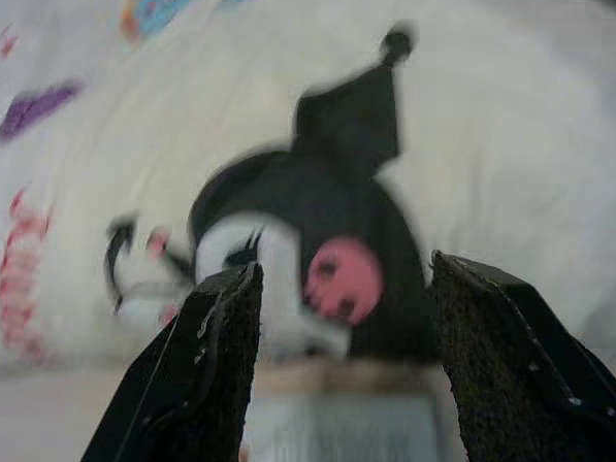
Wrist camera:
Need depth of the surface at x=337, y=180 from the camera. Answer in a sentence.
The range from the camera to the surface at x=337, y=180 is 207 millimeters.
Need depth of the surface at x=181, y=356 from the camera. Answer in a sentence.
The range from the camera to the surface at x=181, y=356 is 69 millimeters.
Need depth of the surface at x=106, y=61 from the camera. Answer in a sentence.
The range from the camera to the surface at x=106, y=61 is 439 millimeters.
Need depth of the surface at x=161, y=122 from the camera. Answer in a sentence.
The range from the camera to the surface at x=161, y=122 is 263 millimeters.
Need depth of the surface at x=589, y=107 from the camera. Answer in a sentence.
The range from the camera to the surface at x=589, y=107 is 197 millimeters.
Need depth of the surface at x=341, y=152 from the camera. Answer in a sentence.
The range from the camera to the surface at x=341, y=152 is 210 millimeters.
